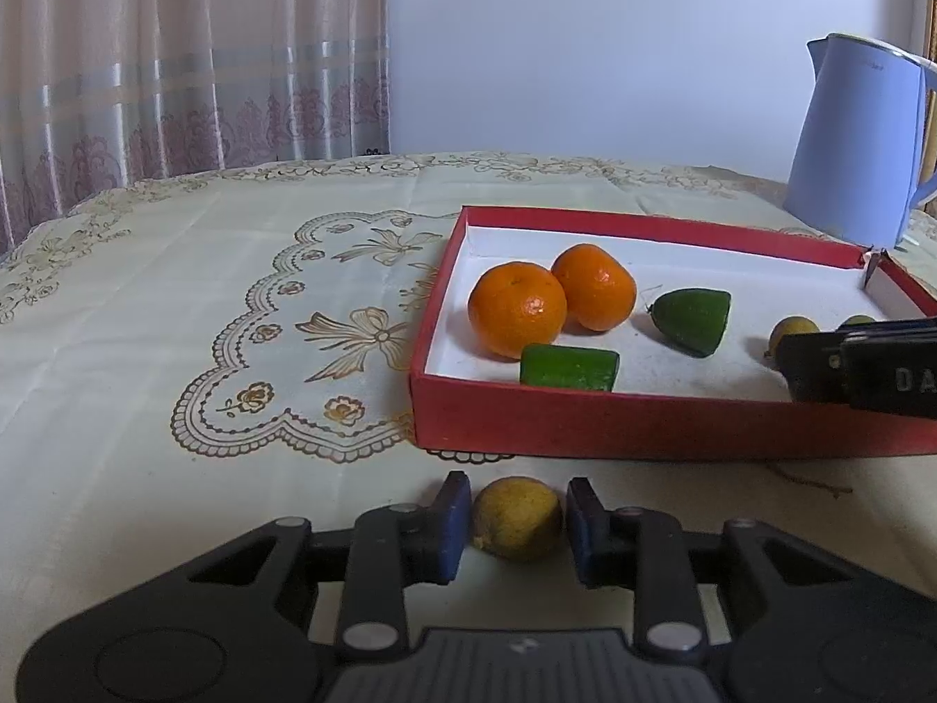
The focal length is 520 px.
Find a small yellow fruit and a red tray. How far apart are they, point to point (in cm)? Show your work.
Small yellow fruit: pixel (516, 527), depth ≈ 13.8 cm
Red tray: pixel (677, 426), depth ≈ 17.8 cm
Offset across the image ≈ 6.1 cm
Depth offset = 17.8 − 13.8 = 4.0 cm
Total distance = √(offset across the image² + depth offset²) = √(6.1² + 4.0²) = 7.3 cm
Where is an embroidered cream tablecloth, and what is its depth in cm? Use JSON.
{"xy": [190, 311], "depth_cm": 26.2}
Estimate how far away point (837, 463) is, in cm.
19.2
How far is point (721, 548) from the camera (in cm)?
9.0
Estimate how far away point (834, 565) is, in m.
0.072
